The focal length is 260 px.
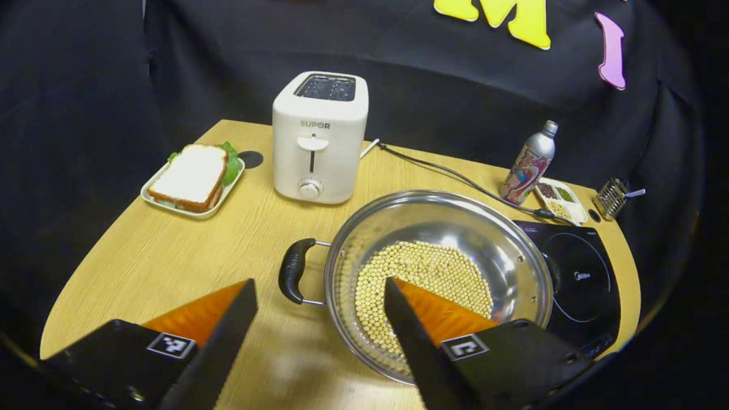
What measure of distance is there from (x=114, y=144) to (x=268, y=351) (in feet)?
2.00

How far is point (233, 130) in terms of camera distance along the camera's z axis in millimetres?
462

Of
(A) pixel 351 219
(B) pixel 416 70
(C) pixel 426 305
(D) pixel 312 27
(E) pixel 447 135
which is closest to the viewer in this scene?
(C) pixel 426 305

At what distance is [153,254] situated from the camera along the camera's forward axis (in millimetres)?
238

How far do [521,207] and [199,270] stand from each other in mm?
529

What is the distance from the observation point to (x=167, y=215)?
0.925 ft

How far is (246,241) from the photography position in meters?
0.29

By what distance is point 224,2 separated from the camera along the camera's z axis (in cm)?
32.9

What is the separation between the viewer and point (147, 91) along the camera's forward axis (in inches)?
15.49

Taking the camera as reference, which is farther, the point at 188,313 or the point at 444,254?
the point at 444,254

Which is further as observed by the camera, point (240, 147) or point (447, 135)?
point (447, 135)

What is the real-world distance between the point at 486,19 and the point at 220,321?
729mm

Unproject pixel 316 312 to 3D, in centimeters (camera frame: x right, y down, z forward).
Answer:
(-4.6, 13.0, 24.9)

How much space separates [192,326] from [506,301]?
1.064 ft

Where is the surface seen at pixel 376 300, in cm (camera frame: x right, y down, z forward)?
(1.6, 11.9, 26.8)

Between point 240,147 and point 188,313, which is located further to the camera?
point 240,147

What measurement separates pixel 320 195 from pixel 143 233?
25.6 centimetres

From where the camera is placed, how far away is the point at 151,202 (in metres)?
0.27

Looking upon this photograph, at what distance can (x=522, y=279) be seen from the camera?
0.27 metres

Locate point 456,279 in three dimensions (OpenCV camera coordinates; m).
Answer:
(0.118, 0.109, 0.306)

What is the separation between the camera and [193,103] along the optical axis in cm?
48.7

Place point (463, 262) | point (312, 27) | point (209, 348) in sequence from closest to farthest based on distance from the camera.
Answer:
point (209, 348)
point (463, 262)
point (312, 27)

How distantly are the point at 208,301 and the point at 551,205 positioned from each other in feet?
1.90
